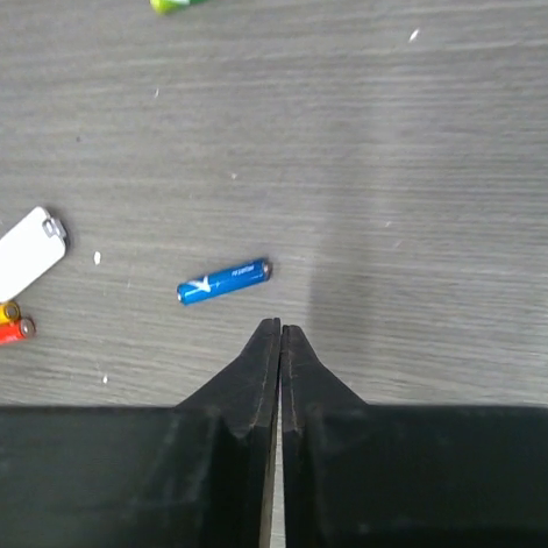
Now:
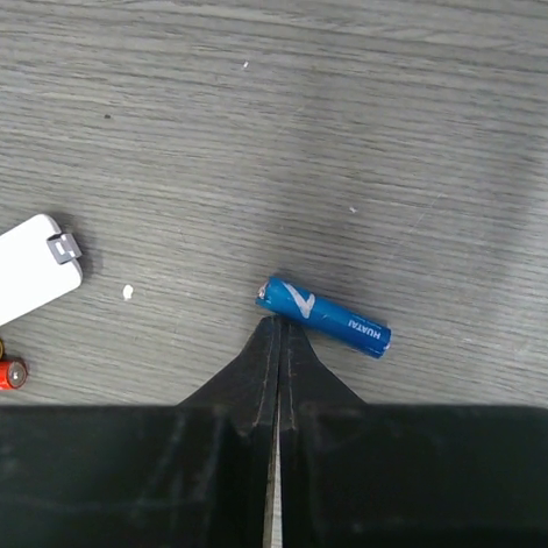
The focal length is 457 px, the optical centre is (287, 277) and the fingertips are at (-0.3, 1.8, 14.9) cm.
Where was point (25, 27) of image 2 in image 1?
[27, 92]
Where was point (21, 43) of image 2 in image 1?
[26, 102]
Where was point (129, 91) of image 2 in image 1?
[90, 120]
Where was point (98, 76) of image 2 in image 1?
[71, 114]
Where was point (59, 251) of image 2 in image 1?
[49, 229]
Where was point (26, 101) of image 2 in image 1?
[29, 138]
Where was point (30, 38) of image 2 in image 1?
[31, 99]
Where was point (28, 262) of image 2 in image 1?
[31, 243]
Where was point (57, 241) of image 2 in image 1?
[48, 223]
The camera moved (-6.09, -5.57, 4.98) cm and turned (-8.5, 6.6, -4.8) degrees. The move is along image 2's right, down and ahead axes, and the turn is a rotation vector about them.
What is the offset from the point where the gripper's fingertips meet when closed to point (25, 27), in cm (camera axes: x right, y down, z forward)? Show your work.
Match in image 1: (27, 92)
Lens distortion: small
Corrected for the turn = (27, 92) rotated by (8.5, -6.6, 4.8) degrees = (-52, -40)
Disparity in x = -52 - 25 = -77 px
Pixels from centre = -52 - 287 = -339 px
Depth = (focal length * move right - pixels from centre * move ahead) / disparity = (457 * (-6.09) - (-339) * 4.98) / (-77) = (-2783.13 - (-1688.22)) / (-77) = -1094.91 / (-77) = 14.2 cm
Right of the camera: about -8.3 cm
Down from the camera: about -7.9 cm
Offset = (right, down, depth) - fingertips = (-8.3, -7.9, 14.2) - (-0.3, 1.8, 14.9) = (-8.0, -9.7, -0.7) cm
Between the fingers? no
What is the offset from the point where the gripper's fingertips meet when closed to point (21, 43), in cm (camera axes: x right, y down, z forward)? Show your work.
Match in image 1: (26, 102)
Lens distortion: small
Corrected for the turn = (26, 102) rotated by (8.5, -6.6, 4.8) degrees = (-53, -27)
Disparity in x = -53 - 21 = -74 px
Pixels from centre = -53 - 287 = -340 px
Depth = (focal length * move right - pixels from centre * move ahead) / disparity = (457 * (-6.09) - (-340) * 4.98) / (-74) = (-2783.13 - (-1693.2)) / (-74) = -1089.93 / (-74) = 14.7 cm
Right of the camera: about -8.7 cm
Down from the camera: about -7.6 cm
Offset = (right, down, depth) - fingertips = (-8.7, -7.6, 14.7) - (-0.3, 1.8, 14.9) = (-8.4, -9.4, -0.2) cm
Between the fingers? no
